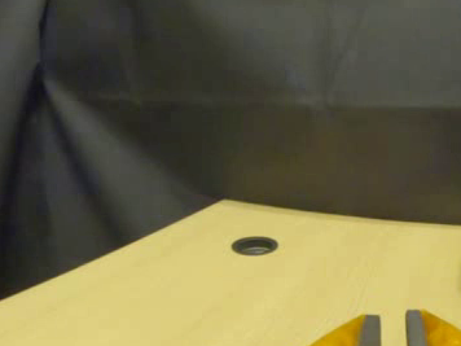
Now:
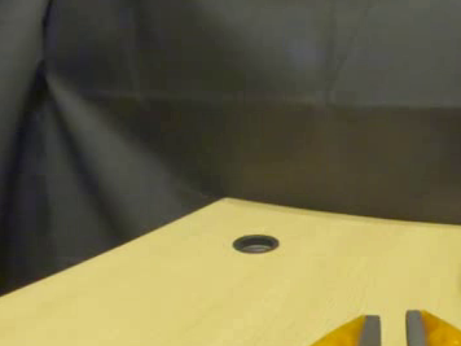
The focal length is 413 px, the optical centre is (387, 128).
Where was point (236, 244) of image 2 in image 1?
[235, 246]
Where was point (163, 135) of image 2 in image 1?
[162, 137]
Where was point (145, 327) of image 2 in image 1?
[146, 329]
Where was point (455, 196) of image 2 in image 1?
[453, 196]
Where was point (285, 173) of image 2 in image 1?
[284, 174]
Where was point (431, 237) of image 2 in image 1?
[430, 238]
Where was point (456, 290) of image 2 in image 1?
[455, 290]
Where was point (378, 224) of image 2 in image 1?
[377, 225]
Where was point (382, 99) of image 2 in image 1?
[380, 99]
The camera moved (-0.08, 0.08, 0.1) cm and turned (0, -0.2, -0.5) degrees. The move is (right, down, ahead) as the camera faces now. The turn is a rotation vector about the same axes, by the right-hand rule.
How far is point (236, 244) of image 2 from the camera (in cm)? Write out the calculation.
In image 1: (235, 246)
Lens distortion: too large to triangulate
Estimated depth ≈ 43.9 cm
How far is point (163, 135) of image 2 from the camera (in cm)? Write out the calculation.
In image 1: (162, 137)
Lens distortion: too large to triangulate
Estimated depth ≈ 58.1 cm
